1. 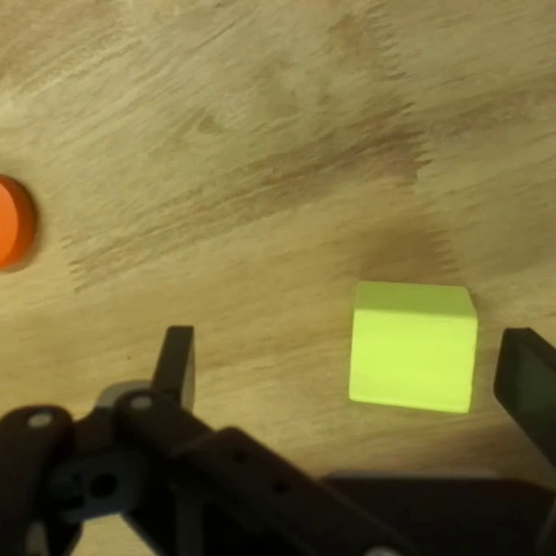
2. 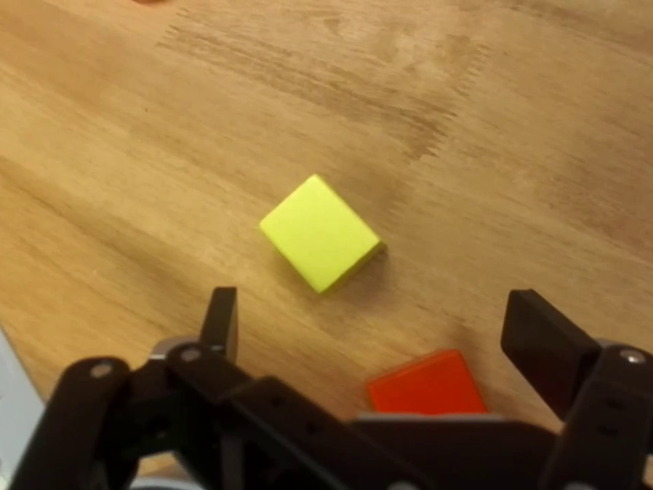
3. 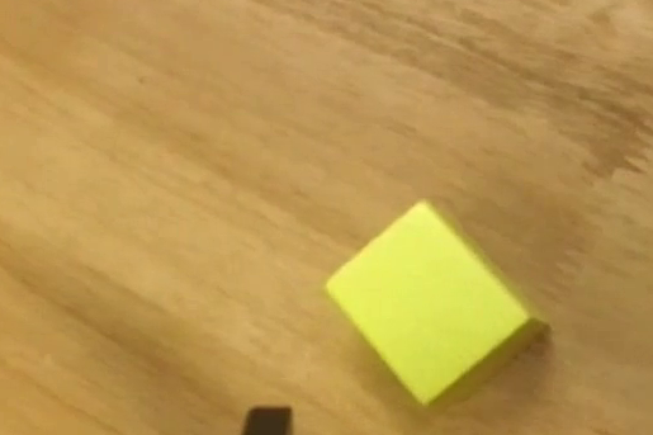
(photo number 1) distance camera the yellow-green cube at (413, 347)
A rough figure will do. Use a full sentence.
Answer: The scene depth at the yellow-green cube at (413, 347) is 161 millimetres.
